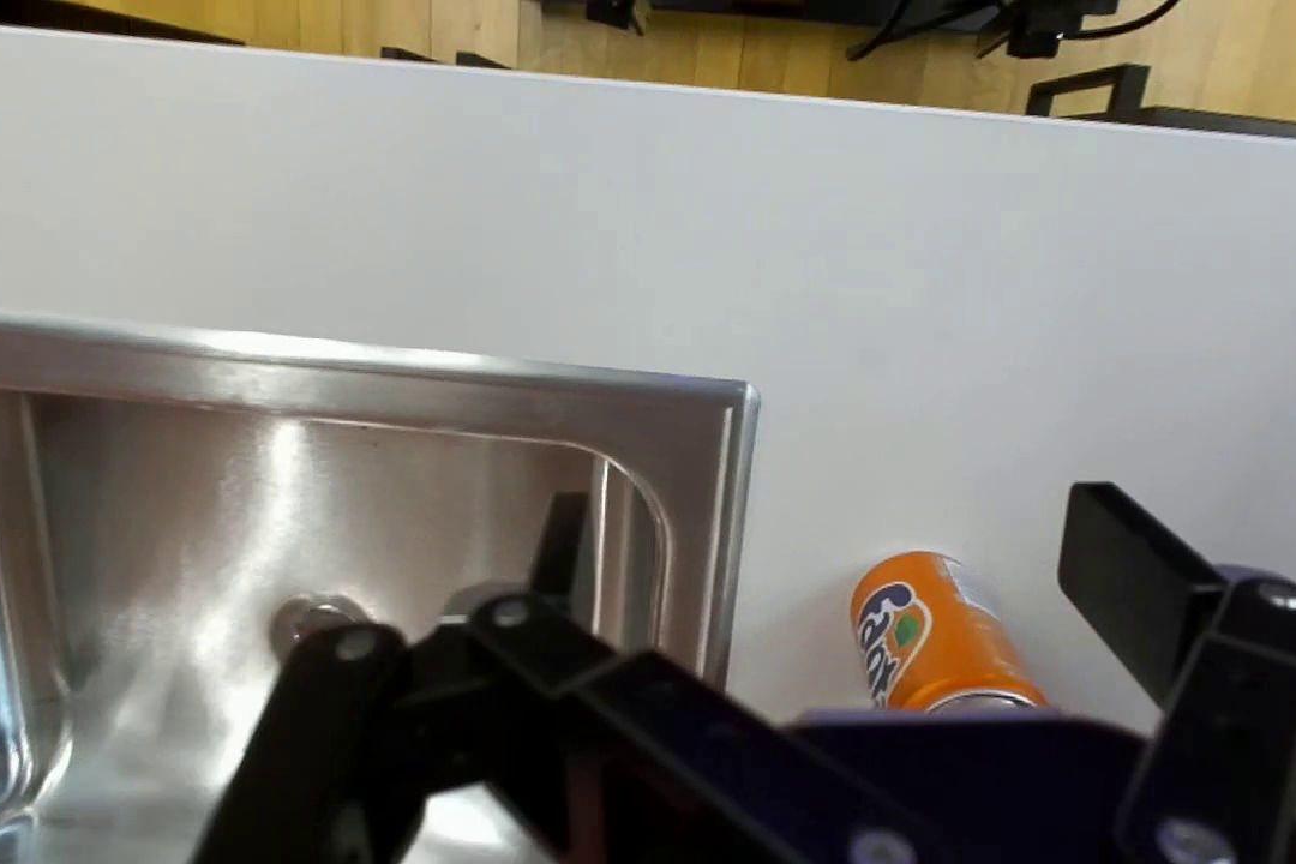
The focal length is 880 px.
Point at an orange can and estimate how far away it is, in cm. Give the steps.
Position in the image: (940, 655)
Opposite edges: (863, 657), (998, 622)
Span in the image = √((998 - 863)² + (657 - 622)²) = 139 px
Real span ≈ 5.3 cm
Distance from the camera = focal length · real span / span in the image = 880 · 5.3 / 139 = 33.6 cm
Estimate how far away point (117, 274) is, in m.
0.382
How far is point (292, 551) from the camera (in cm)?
50.8
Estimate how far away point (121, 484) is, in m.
0.494
